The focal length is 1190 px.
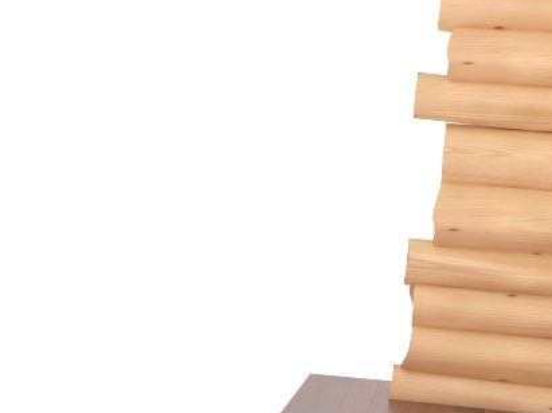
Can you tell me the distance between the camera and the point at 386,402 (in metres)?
8.23

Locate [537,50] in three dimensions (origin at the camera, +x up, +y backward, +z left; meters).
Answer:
(1.07, -8.00, -1.79)

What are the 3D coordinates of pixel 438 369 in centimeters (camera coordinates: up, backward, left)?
(-114, -828, -114)

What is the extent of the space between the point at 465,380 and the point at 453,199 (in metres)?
1.28

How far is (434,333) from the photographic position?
8270 millimetres

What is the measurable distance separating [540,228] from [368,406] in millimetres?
1688

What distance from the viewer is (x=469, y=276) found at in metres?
8.20

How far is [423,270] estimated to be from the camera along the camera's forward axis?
27.1 feet

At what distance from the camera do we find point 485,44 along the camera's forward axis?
8071mm

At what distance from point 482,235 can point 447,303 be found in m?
0.54

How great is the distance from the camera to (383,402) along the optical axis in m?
8.22

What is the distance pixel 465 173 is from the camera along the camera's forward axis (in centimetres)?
821

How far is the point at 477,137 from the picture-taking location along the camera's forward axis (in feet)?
26.9

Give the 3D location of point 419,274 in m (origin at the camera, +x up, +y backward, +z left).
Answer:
(-0.47, -8.28, -1.00)

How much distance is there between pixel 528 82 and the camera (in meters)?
8.10

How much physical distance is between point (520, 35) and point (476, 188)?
3.62ft
